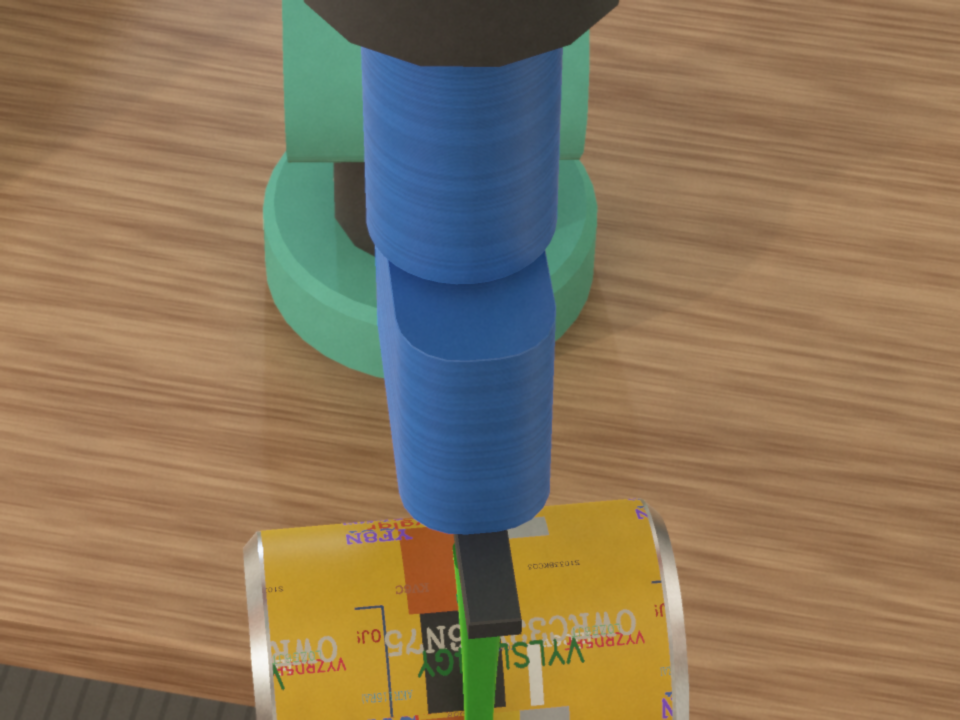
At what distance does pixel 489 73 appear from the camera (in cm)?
60.6

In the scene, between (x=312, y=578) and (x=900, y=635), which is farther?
(x=900, y=635)

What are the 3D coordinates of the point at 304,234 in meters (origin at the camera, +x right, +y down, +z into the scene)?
(-0.062, -0.044, 1.045)

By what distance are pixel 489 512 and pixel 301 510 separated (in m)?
0.337

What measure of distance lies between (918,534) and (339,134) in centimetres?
23.8

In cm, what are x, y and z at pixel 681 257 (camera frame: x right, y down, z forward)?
(7.4, -3.8, 109.0)

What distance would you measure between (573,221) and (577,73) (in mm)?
104

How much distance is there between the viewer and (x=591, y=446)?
102.9 centimetres

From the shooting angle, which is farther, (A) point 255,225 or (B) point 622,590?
(A) point 255,225

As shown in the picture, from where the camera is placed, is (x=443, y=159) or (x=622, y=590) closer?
(x=443, y=159)

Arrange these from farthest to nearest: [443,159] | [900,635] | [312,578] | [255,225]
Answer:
[255,225] > [900,635] > [312,578] > [443,159]

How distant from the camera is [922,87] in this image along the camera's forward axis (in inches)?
45.43

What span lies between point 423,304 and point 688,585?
360 millimetres

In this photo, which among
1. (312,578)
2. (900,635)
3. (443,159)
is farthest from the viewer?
(900,635)

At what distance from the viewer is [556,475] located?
1020mm

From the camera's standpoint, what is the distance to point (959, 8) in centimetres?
118.5

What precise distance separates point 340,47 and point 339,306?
0.111 metres

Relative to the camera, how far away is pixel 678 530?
100.5 centimetres

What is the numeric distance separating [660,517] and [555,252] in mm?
277

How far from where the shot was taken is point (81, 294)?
1.072 metres

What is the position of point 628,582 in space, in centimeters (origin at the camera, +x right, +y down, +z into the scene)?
(3.8, 5.7, 75.4)

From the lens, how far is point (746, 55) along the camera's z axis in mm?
1164

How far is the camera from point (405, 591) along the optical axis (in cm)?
75.1
